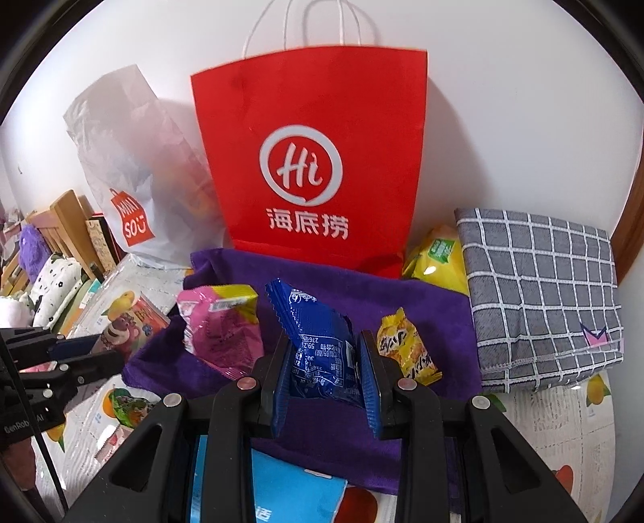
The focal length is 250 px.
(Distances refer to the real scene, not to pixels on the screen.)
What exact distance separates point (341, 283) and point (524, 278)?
0.235 metres

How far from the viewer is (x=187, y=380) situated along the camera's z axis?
217mm

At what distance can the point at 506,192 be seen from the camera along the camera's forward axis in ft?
0.903

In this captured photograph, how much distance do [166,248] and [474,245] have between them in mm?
410

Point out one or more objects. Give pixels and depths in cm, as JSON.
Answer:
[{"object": "blue snack packet", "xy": [318, 346], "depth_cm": 9.4}, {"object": "purple cloth", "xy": [442, 314], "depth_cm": 25.1}, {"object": "pink pouch", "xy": [219, 322], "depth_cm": 19.9}]

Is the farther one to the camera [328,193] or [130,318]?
[328,193]

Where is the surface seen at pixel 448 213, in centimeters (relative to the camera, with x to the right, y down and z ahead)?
(17.8, -8.9, 32.6)

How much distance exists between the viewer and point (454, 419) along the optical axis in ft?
0.205

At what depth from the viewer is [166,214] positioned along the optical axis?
0.266m

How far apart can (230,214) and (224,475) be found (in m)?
0.289

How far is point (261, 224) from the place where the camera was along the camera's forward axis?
28.5cm

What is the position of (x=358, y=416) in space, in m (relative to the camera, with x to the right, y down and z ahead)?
(0.028, 0.128, 0.197)

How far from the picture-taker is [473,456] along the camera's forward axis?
0.152ft

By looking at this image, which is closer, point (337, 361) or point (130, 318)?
point (337, 361)

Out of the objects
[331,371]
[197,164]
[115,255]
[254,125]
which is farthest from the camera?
[115,255]

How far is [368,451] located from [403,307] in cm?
16.1

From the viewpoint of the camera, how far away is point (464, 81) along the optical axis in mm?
197

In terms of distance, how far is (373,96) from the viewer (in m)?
0.159
